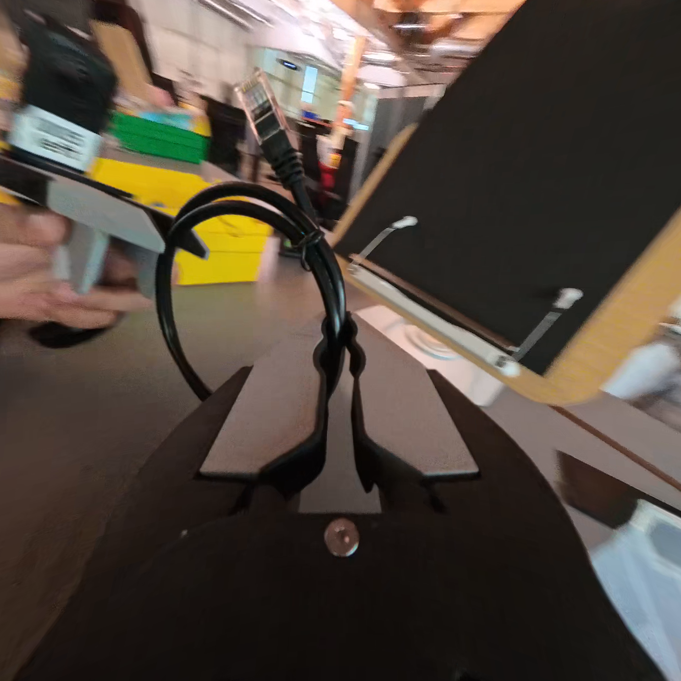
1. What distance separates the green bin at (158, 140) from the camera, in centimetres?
approx. 100.8 cm
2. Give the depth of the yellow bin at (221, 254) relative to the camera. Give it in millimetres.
approx. 389 mm
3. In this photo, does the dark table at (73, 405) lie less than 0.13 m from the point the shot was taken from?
no
